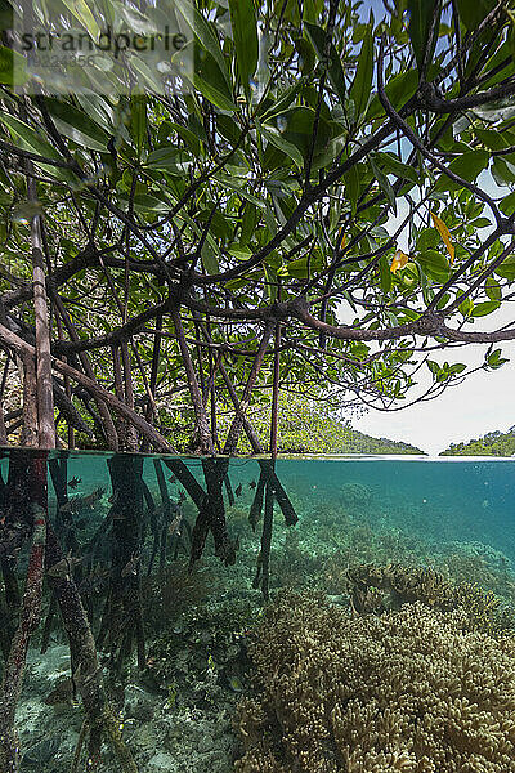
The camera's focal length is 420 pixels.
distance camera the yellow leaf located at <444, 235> About 660 millimetres.
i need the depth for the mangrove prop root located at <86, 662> About 1164 millimetres.
